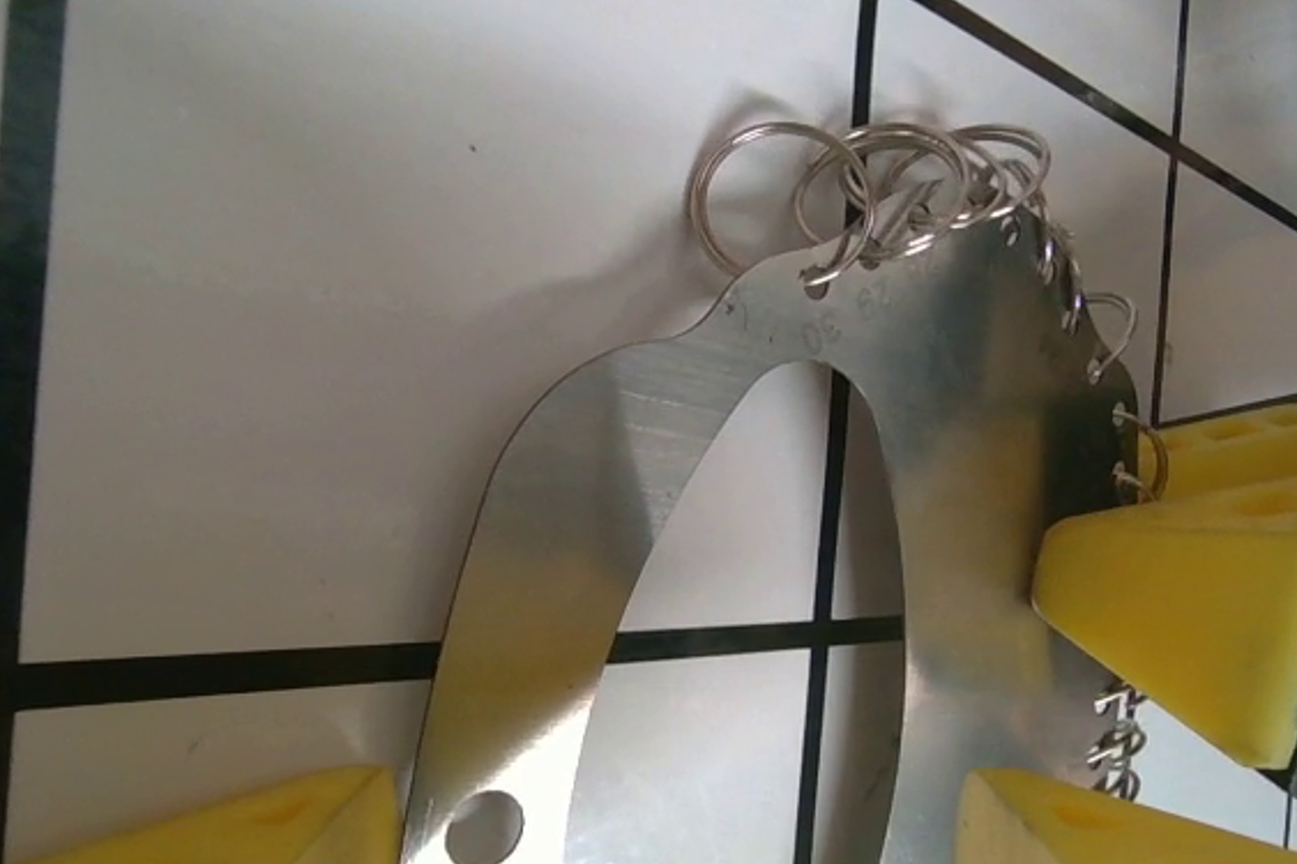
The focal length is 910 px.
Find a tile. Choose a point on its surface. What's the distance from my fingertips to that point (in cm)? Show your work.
Where the fingertips would meet: pixel (679, 809), depth ≈ 9.4 cm
Tile: pixel (365, 201), depth ≈ 9.2 cm
Ahead = object depth - fingertip depth = 9.2 - 9.4 = -0.2 cm
Right of the fingertips ≈ -3.2 cm
Down from the fingertips ≈ -6.2 cm
Distance = √(ahead² + right² + down²) = √((-0.2)² + (-3.2)² + (-6.2)²) = 7.0 cm
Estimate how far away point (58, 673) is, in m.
0.078
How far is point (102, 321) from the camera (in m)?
0.079
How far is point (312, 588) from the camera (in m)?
0.091
